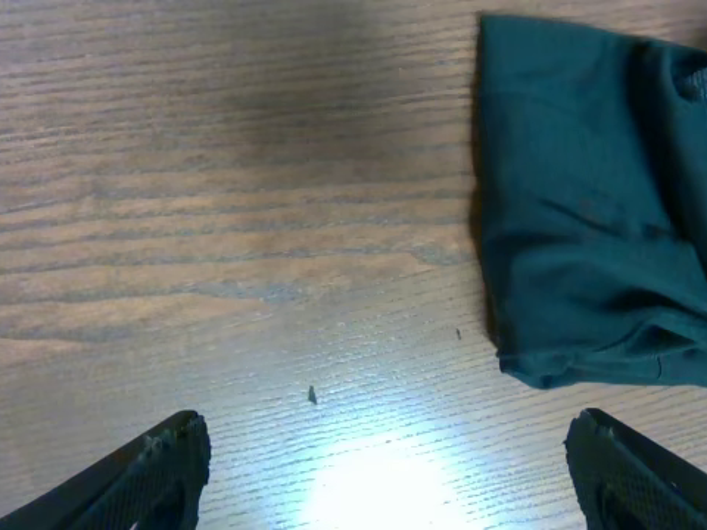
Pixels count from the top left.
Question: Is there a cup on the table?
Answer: No, there is no cup in view.

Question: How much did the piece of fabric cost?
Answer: The photo can't show what the fabric cost.

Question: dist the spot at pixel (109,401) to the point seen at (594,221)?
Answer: around 260mm

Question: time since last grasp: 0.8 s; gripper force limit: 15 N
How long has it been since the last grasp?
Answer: 0.8 s

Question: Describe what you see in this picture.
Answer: A piece of dark teal fabric lies folded on a brown wood-grain surface, running off the right side of the view. Two dark gripper fingers reach in from the bottom corners. A bright patch of light reflects off the surface between them.

